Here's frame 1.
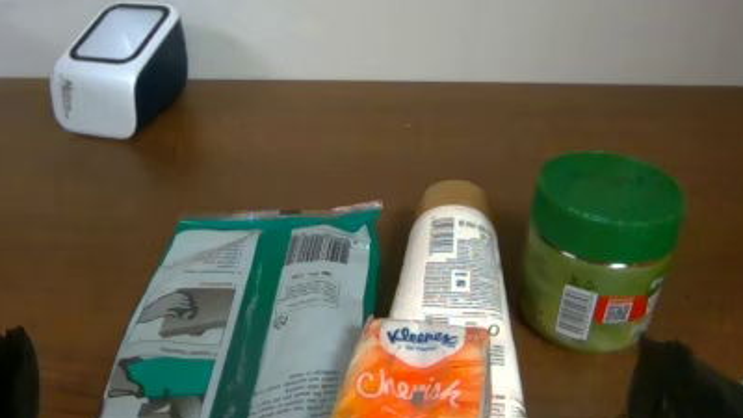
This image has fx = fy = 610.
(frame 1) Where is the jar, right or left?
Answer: Right.
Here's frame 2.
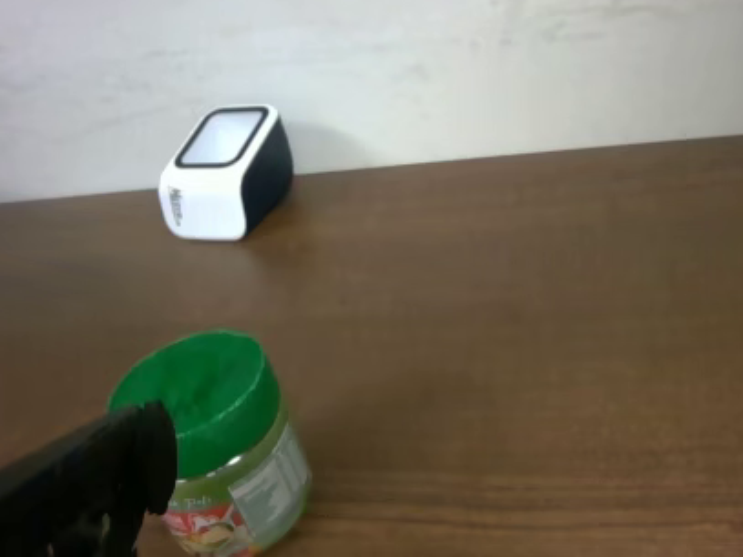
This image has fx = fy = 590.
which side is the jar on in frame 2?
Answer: Left.
